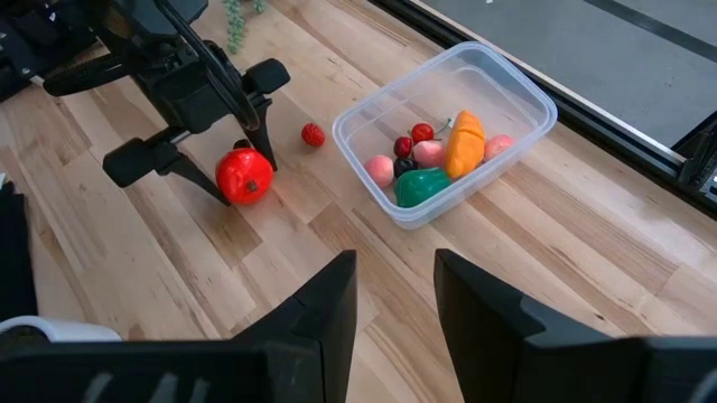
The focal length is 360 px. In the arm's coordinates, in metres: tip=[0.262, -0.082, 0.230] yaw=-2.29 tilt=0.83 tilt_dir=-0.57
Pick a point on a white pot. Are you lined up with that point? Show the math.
White pot: pixel (63, 330)
Where the gripper would land if it went straight down: (420, 340)
Offset right in the picture ≈ -0.295 m
Offset up in the picture ≈ 0.003 m
Picture right, in the arm's axes = (cos(yaw), sin(yaw)) = (cos(-2.29), sin(-2.29)) = (-0.659, -0.752)
Picture up, in the arm's axes = (-sin(yaw), cos(yaw)) = (0.752, -0.659)
Move = offset right × picture right + offset up × picture up = -0.295 × (-0.659, -0.752) + 0.003 × (0.752, -0.659) = (0.197, 0.220) m
New position = tip + move = (0.262, -0.082) + (0.197, 0.220) = (0.459, 0.138) m
Length of the move = √(0.197² + 0.220²) = 0.295 m
Lined up (within 0.02 m)? 0.295 ≥ 0.02, so no
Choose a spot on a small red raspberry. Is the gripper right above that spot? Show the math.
Small red raspberry: pixel (312, 133)
Where the gripper would land if it went straight down: (420, 340)
Offset right in the picture ≈ -0.107 m
Offset up in the picture ≈ 0.218 m
Picture right, in the arm's axes = (cos(yaw), sin(yaw)) = (cos(-2.29), sin(-2.29)) = (-0.659, -0.752)
Picture up, in the arm's axes = (-sin(yaw), cos(yaw)) = (0.752, -0.659)
Move = offset right × picture right + offset up × picture up = -0.107 × (-0.659, -0.752) + 0.218 × (0.752, -0.659) = (0.234, -0.063) m
New position = tip + move = (0.262, -0.082) + (0.234, -0.063) = (0.496, -0.145) m
Length of the move = √(0.234² + (-0.063)²) = 0.242 m
Lined up (within 0.02 m)? 0.242 ≥ 0.02, so no
